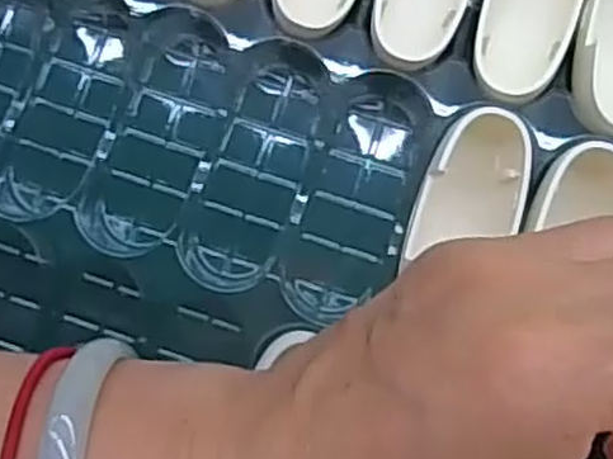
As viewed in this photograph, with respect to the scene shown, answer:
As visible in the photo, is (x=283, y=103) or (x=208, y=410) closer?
(x=208, y=410)

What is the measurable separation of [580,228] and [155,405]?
10.3 centimetres

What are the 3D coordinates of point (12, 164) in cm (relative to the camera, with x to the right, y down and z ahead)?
(-9.2, -2.1, 27.1)

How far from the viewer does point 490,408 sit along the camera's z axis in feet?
0.50

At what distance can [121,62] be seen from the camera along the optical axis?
0.27 meters

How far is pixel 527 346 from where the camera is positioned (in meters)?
0.15

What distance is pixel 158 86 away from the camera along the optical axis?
0.27 meters

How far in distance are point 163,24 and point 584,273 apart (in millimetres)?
157

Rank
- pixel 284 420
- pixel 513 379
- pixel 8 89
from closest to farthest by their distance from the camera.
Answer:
pixel 513 379
pixel 284 420
pixel 8 89

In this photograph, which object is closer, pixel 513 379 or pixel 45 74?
pixel 513 379

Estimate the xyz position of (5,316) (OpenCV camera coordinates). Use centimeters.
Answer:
(-9.3, 2.7, 27.3)

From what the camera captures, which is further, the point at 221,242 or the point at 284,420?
the point at 221,242

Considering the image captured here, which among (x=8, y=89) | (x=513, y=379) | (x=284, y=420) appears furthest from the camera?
(x=8, y=89)

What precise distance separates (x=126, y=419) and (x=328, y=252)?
9.6cm

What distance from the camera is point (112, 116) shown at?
10.69 inches

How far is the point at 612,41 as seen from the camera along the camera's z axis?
0.897ft

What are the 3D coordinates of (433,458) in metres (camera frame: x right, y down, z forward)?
(0.023, 0.041, 0.161)

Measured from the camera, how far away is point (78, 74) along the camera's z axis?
0.899 ft

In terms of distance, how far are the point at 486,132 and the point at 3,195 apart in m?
0.15

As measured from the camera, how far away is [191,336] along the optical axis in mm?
275

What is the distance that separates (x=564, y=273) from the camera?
177 millimetres

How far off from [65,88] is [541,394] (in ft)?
0.60
